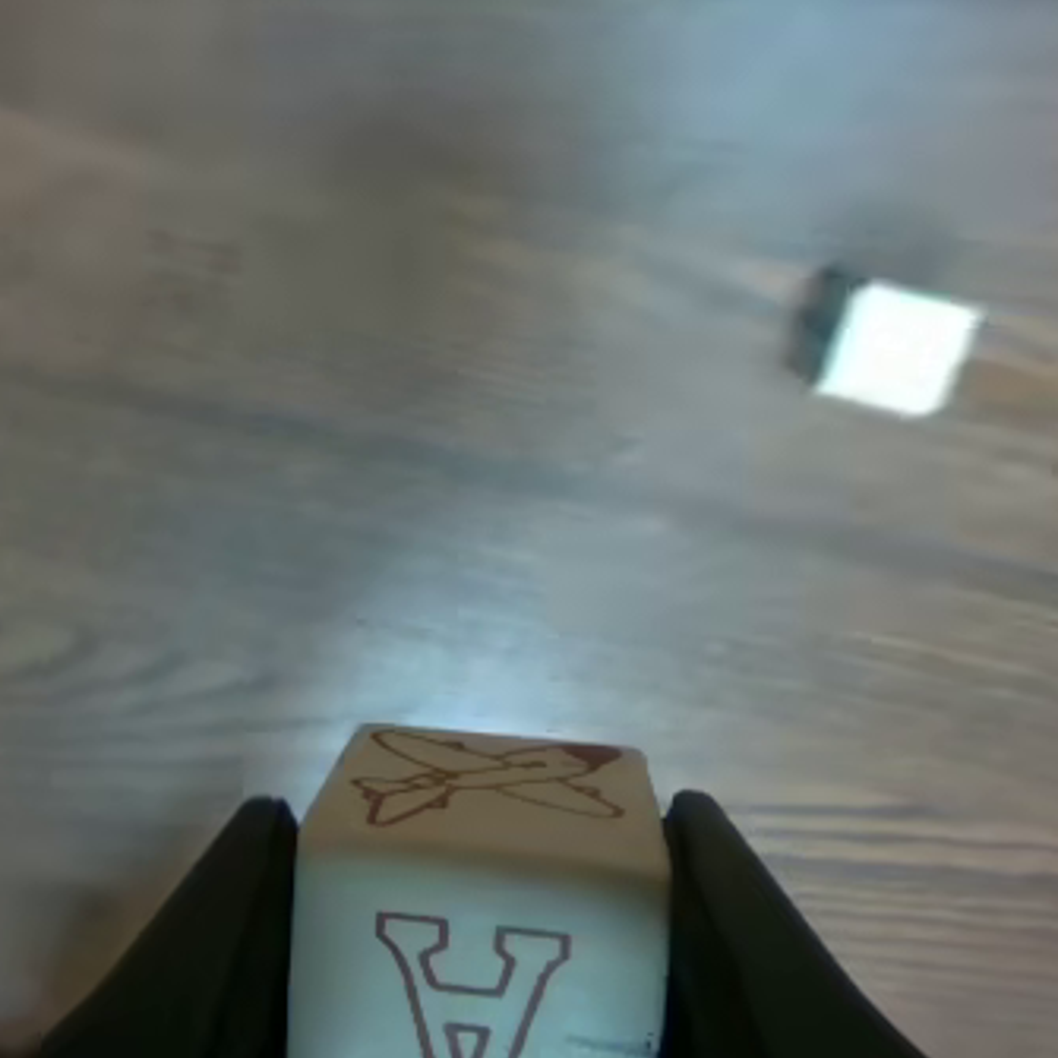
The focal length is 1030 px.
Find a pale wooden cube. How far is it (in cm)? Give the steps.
Position in the image: (484, 857)
Opposite edges: (295, 893), (667, 893)
Size in pixels = 667 - 295 = 372 px
Physical size: about 2.9 cm
Distance = focal length * physical size / size in pixels = 1030 * 2.9 / 372 = 8.0 cm
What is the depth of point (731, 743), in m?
0.342
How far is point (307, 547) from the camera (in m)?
0.327
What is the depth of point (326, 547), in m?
0.326
